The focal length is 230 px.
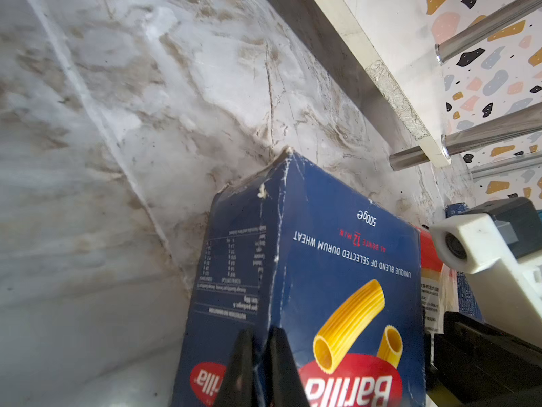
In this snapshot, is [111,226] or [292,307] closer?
[292,307]

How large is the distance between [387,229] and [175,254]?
12.8 cm

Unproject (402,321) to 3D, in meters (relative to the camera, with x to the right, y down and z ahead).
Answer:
(0.080, 0.067, 0.138)

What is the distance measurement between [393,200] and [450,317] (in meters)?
0.17

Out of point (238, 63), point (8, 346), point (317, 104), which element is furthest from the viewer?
point (317, 104)

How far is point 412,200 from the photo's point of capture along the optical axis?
0.38m

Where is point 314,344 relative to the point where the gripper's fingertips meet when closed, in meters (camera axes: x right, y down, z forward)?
(0.022, 0.000, 0.003)

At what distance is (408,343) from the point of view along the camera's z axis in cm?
13.9

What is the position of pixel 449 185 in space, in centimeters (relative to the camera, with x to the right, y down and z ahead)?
(42.0, -3.8, 55.1)

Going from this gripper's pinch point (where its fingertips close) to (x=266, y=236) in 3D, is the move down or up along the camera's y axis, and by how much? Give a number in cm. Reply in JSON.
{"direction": "up", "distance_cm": 4.2}

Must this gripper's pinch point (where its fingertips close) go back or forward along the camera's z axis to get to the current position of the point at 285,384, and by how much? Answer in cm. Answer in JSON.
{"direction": "back", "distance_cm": 2.9}

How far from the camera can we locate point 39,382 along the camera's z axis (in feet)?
0.29

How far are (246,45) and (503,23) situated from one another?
35.3 centimetres

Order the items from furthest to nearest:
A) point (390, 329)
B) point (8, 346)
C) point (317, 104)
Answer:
point (317, 104) > point (390, 329) > point (8, 346)

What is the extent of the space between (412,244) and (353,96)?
0.21m

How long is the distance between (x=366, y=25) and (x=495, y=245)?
0.18m

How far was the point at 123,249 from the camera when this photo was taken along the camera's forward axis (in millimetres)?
115

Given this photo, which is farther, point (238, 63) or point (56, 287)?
point (238, 63)

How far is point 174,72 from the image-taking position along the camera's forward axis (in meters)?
0.15

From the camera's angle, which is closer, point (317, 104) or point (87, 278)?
point (87, 278)

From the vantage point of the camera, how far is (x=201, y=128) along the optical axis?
0.16 meters

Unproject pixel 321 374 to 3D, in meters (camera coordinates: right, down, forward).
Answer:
(0.022, 0.068, 0.094)

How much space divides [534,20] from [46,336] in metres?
0.76

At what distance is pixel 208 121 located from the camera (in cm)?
16.1

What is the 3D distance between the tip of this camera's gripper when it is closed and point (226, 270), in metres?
0.04

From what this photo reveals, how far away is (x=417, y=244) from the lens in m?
0.16

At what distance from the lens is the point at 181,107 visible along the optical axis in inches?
5.90
